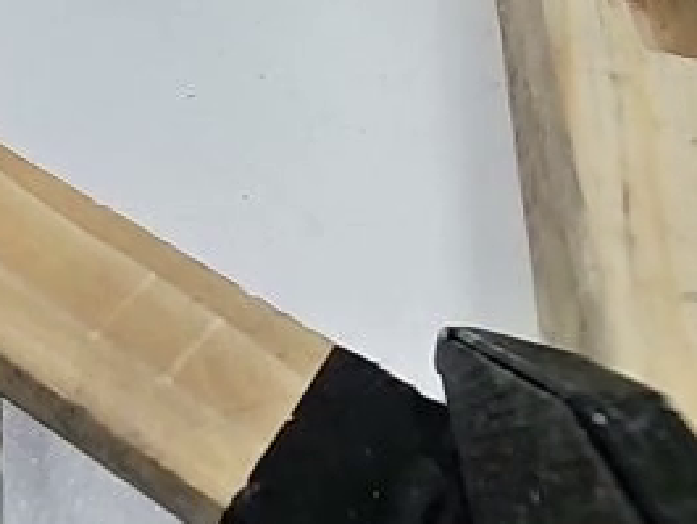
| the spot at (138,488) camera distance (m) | 0.096 |
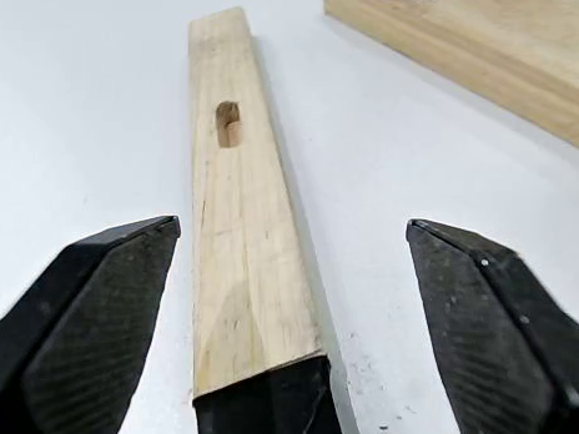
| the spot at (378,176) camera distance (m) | 0.164 |
